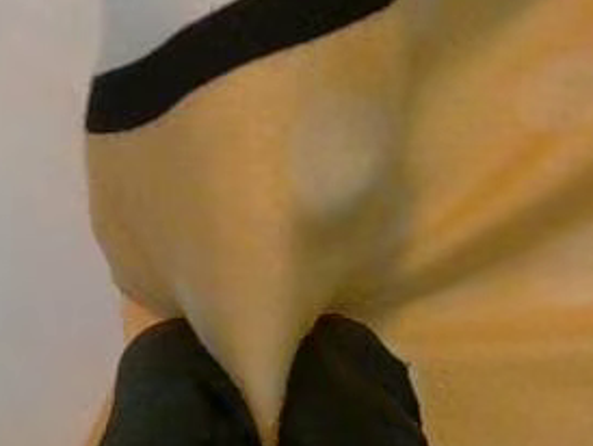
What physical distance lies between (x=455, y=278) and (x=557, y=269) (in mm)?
12

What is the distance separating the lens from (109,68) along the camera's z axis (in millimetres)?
105

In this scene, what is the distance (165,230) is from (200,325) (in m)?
0.010

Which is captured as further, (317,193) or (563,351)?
(563,351)

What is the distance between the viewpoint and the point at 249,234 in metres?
0.074

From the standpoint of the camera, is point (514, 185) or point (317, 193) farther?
point (514, 185)

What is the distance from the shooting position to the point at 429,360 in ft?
0.329

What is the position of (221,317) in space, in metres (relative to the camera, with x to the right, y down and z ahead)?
(-0.007, 0.008, 0.075)

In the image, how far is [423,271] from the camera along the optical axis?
98mm

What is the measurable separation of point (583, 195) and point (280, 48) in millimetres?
43

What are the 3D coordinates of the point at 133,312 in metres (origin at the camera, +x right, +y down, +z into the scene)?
(-0.021, 0.012, 0.112)

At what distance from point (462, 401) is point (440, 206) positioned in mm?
22

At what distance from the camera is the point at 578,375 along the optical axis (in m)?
0.101

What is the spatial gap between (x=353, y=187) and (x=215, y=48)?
1.7 cm

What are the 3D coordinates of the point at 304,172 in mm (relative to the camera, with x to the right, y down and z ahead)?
(0, -4, 75)

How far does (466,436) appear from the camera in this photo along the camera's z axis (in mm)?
101

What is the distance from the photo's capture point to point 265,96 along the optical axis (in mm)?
74

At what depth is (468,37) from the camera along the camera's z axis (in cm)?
9.4

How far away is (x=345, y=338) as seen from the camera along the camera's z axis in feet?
0.270
